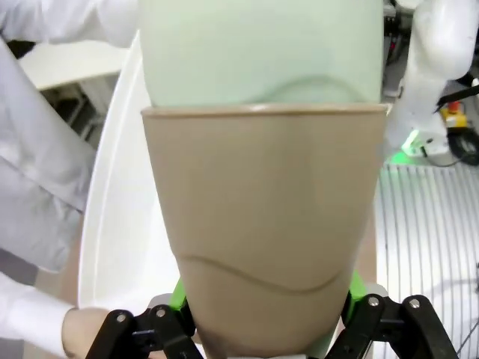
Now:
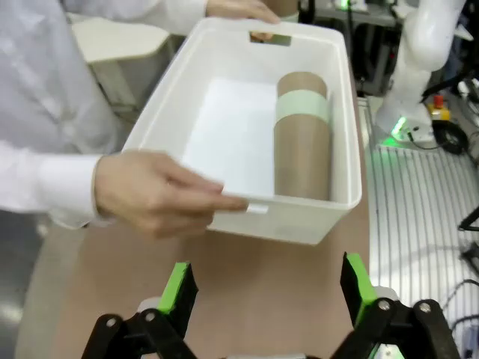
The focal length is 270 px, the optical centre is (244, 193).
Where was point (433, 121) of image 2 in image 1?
[448, 129]
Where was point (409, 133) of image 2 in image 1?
[421, 147]
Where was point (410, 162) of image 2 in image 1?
[423, 181]
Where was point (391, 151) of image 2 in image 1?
[402, 169]
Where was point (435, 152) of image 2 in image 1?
[451, 167]
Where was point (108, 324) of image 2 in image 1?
on the gripper
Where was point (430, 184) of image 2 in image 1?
[446, 206]
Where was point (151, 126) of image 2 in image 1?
moved
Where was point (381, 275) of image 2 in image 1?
hidden
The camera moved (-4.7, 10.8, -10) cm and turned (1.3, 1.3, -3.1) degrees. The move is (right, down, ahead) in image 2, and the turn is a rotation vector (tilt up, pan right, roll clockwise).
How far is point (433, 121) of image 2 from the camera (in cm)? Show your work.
In image 1: (448, 129)
Lens distortion: too large to triangulate
Estimated depth ≈ 80.5 cm
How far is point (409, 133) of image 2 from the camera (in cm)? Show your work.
In image 1: (421, 147)
Lens distortion: too large to triangulate
Estimated depth ≈ 75.6 cm
